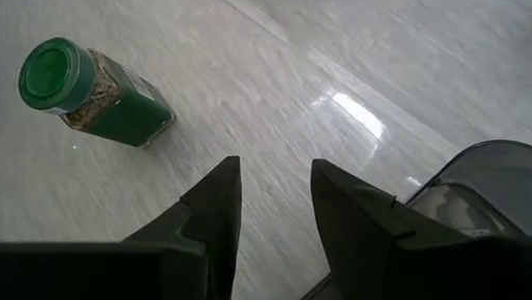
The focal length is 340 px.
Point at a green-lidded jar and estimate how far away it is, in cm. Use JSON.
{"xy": [78, 86], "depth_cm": 19.3}
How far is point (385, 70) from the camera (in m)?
0.246
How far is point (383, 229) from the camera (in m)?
0.062
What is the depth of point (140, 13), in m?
0.328
